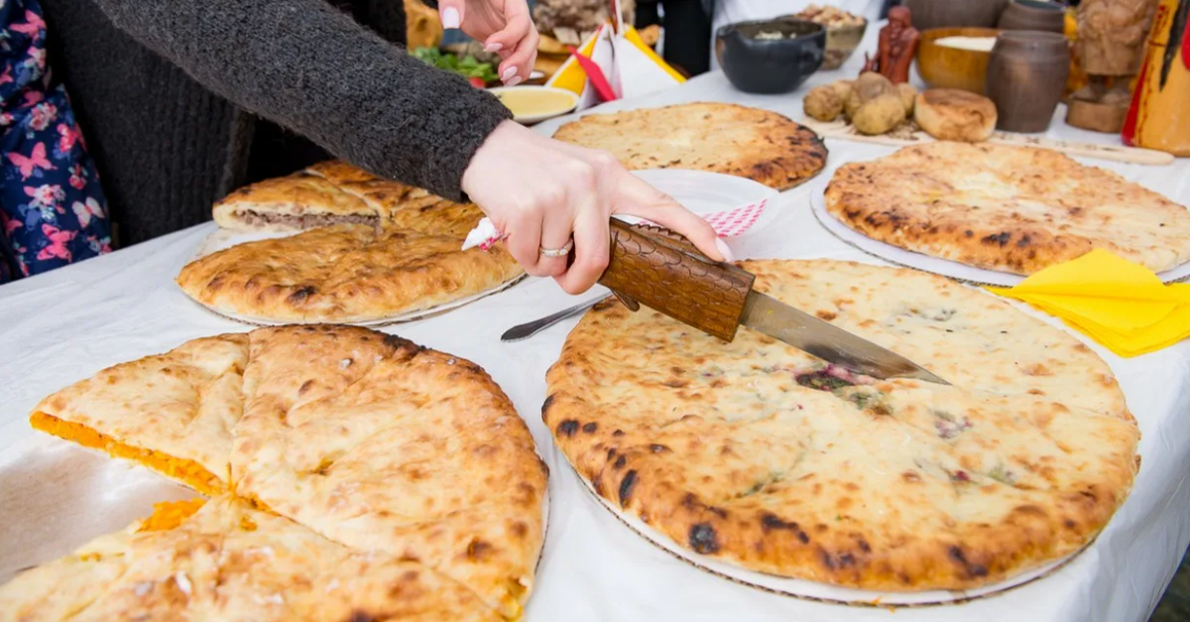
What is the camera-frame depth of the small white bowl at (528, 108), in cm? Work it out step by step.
Edges: (493, 95), (578, 95)
Actual size parallel to the image plane ≈ 10.1 cm
Apparent size = 578 - 493 = 85 px
Focal length ≈ 1240 px
Depth = focal length × actual size / apparent size = 1240 × 10.1 / 85 = 147.3 cm
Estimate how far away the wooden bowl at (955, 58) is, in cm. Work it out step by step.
Edges: (914, 56), (989, 56)
Actual size parallel to the image plane ≈ 8.9 cm
Apparent size = 989 - 914 = 75 px
Depth = focal length × actual size / apparent size = 1240 × 8.9 / 75 = 147.1 cm
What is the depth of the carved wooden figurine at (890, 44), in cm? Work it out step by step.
Edges: (909, 8), (883, 76)
Actual size parallel to the image plane ≈ 8.6 cm
Apparent size = √((909 - 883)² + (76 - 8)²) = 73 px
Depth = focal length × actual size / apparent size = 1240 × 8.6 / 73 = 146.1 cm
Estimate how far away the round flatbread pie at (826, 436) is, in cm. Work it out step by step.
Edges: (545, 387), (1137, 462)
Actual size parallel to the image plane ≈ 39.9 cm
Apparent size = √((1137 - 545)² + (462 - 387)²) = 597 px
Depth = focal length × actual size / apparent size = 1240 × 39.9 / 597 = 82.9 cm
